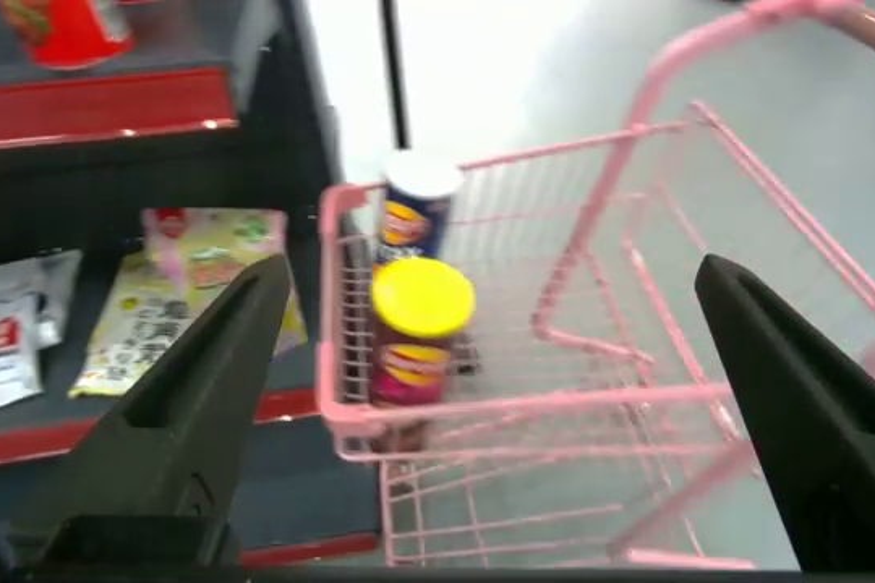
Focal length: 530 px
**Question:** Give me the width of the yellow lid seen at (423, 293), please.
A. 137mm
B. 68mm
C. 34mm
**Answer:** B.

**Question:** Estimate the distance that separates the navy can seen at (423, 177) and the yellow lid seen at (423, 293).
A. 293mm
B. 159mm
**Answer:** B.

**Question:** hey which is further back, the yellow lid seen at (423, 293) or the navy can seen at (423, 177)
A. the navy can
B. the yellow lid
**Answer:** A.

